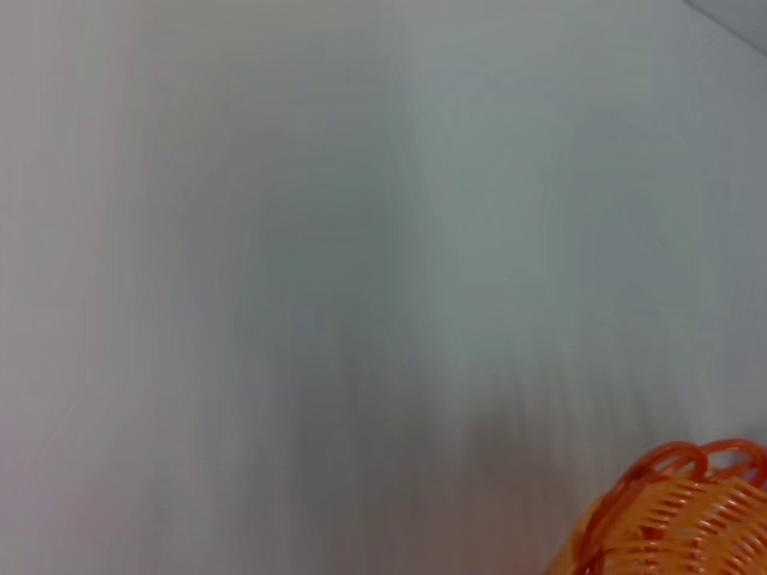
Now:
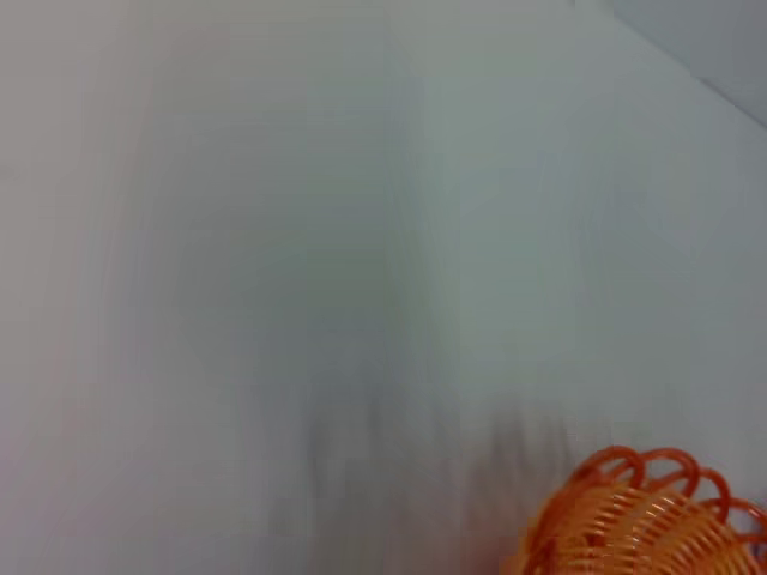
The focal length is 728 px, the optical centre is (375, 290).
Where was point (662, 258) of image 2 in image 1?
[642, 199]
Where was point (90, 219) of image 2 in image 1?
[39, 243]
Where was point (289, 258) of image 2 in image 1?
[250, 254]
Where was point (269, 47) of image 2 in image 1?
[214, 30]
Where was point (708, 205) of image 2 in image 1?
[692, 135]
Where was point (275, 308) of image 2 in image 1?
[238, 308]
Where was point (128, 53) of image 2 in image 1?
[65, 59]
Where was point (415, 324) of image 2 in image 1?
[384, 304]
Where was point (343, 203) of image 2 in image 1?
[303, 188]
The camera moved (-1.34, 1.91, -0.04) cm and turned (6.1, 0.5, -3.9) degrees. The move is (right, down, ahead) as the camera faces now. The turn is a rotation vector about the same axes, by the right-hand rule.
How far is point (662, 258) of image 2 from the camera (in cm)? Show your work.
In image 1: (642, 199)
Lens distortion: small
Without the rotation = (642, 199) rotated by (-6.1, -0.5, 3.9) degrees = (636, 295)
Shift in y = 295 − 258 = 37 px
Pixels from centre = 295 − 290 = 5 px
Depth = (focal length × move down − pixels from centre × move ahead) / shift = (728 × 1.91 − 5 × (-0.04)) / 37 = (1390.48 − (-0.2)) / 37 = 1390.68 / 37 = 37.6 cm
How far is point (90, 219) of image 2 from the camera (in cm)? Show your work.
In image 1: (39, 243)
Lens distortion: small
Without the rotation = (39, 243) rotated by (-6.1, -0.5, 3.9) degrees = (34, 298)
Shift in y = 298 − 219 = 79 px
Pixels from centre = 298 − 290 = 8 px
Depth = (focal length × move down − pixels from centre × move ahead) / shift = (728 × 1.91 − 8 × (-0.04)) / 79 = (1390.48 − (-0.32)) / 79 = 1390.8 / 79 = 17.6 cm
